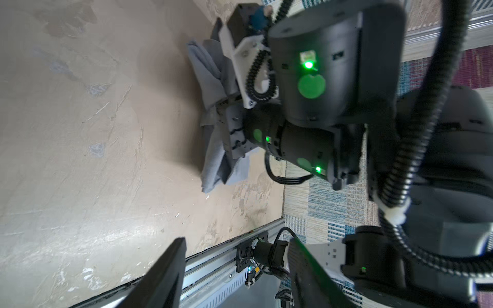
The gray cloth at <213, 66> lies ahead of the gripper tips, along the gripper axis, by 30 cm.
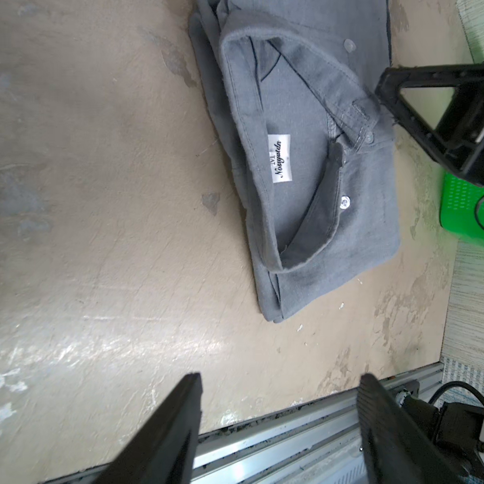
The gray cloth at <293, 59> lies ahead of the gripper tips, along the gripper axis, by 17 cm.
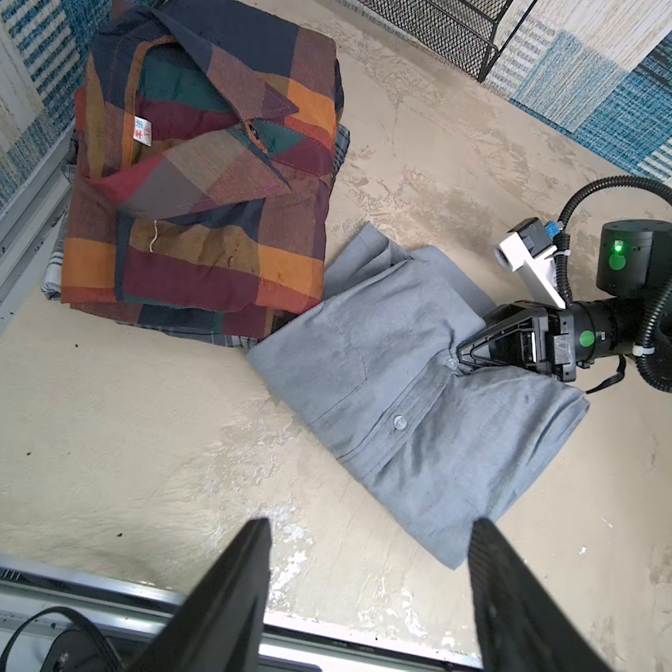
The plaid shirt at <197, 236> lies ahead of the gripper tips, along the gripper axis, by 24 cm.
